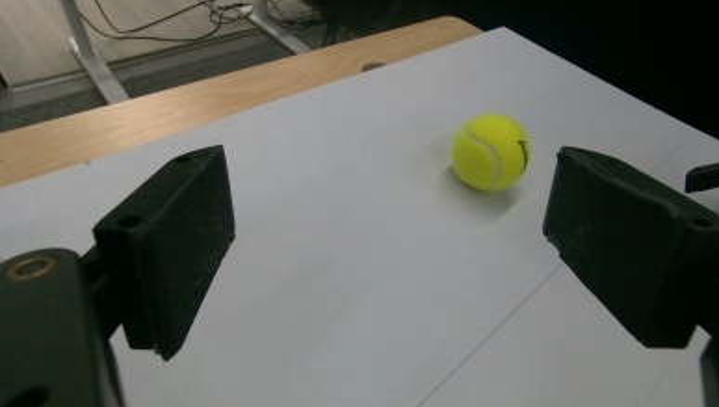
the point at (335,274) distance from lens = 28.6 cm.
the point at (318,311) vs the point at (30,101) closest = The point at (318,311).
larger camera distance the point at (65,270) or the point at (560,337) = The point at (560,337).
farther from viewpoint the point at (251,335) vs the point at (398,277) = The point at (398,277).
